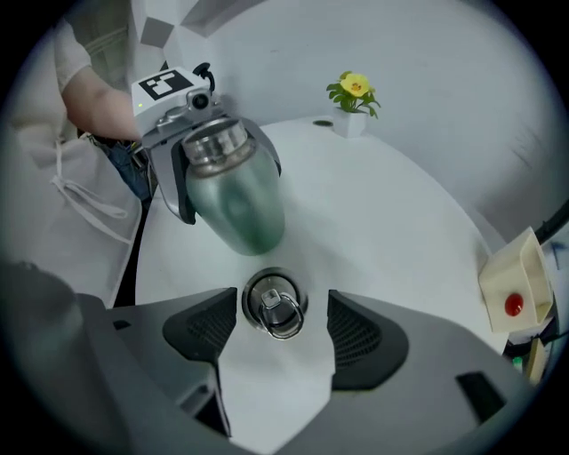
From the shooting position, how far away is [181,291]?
13.1cm

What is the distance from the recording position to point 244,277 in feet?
0.458

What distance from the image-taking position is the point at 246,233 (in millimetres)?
114

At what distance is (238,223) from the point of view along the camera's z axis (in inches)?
4.03

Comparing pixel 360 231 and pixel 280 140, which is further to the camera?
pixel 280 140

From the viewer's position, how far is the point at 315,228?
0.166m

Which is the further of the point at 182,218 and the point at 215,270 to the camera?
the point at 215,270

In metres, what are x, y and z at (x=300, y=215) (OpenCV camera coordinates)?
(0.020, -0.014, 0.179)

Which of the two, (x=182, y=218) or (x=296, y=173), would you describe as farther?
(x=296, y=173)

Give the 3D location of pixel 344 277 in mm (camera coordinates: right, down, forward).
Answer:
(63, 56, 132)

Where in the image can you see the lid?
(274, 306)

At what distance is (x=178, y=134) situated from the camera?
0.104m

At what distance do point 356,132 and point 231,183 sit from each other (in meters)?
0.371

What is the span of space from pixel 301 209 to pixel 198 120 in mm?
172

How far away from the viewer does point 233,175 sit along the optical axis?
76 mm

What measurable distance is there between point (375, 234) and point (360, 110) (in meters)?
0.311

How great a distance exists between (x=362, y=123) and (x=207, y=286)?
17.91 inches

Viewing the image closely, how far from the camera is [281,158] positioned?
0.257 meters
